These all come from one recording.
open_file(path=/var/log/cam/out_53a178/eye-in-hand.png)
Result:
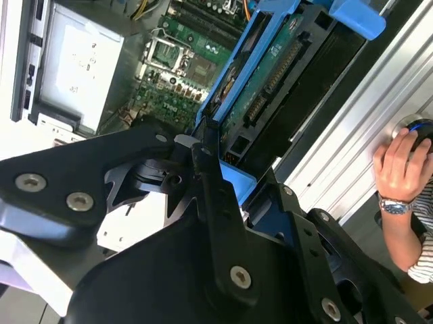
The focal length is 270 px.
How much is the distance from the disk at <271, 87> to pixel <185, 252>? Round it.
It's about 9 centimetres.
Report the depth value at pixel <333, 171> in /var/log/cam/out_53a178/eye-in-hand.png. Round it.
It's about 56 centimetres away.
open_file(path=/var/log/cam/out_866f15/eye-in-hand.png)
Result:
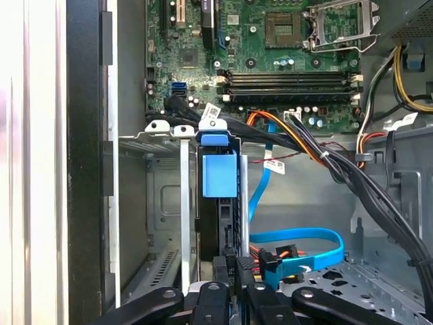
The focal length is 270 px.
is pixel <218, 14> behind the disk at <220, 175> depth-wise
yes
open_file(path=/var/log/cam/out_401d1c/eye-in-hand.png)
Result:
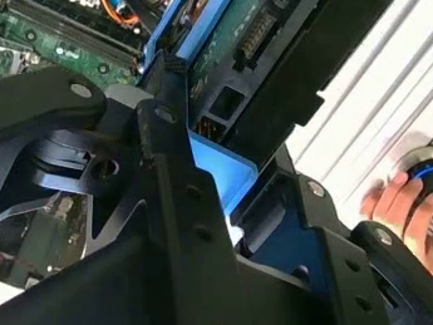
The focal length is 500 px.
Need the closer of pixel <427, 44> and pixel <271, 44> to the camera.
Pixel <271, 44> is closer.
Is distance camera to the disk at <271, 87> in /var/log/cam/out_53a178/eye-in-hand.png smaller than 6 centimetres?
no
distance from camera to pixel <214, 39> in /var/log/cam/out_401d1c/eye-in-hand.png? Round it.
It's 15 centimetres away.
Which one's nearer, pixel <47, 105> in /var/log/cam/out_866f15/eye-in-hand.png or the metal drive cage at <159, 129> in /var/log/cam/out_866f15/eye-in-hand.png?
The metal drive cage at <159, 129> in /var/log/cam/out_866f15/eye-in-hand.png.
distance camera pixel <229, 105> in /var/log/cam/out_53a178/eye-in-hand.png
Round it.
Somewhere near 16 centimetres.
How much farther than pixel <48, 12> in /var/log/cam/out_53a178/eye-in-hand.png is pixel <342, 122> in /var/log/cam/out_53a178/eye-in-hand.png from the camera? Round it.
About 23 centimetres.
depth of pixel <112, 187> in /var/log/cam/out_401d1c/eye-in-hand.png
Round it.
It's 11 centimetres away.
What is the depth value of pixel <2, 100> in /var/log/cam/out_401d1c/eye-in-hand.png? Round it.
The camera is 9 centimetres from pixel <2, 100> in /var/log/cam/out_401d1c/eye-in-hand.png.
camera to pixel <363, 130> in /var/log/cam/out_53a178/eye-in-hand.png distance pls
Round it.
51 centimetres, roughly.
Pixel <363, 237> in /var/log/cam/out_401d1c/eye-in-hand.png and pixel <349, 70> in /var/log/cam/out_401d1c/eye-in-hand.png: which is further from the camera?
Looks like pixel <349, 70> in /var/log/cam/out_401d1c/eye-in-hand.png.
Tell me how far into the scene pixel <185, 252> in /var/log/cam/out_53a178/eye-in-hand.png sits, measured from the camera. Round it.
It's about 7 centimetres away.
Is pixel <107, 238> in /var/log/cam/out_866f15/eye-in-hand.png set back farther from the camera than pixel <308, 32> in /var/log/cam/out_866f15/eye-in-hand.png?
no
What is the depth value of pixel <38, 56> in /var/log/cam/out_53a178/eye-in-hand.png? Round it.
That's 30 centimetres.
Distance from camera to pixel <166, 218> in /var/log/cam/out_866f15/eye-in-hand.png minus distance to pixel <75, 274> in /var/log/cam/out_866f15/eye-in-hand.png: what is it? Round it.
I'd say 17 centimetres.
